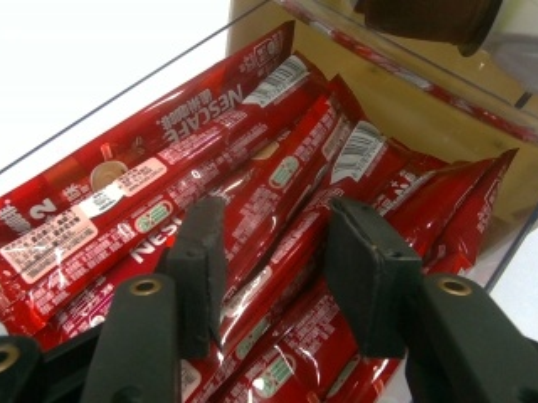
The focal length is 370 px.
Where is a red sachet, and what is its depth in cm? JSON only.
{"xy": [212, 93], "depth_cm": 13.8}
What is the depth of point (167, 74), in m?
0.251
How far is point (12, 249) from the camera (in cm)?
10.6
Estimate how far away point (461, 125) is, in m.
0.130
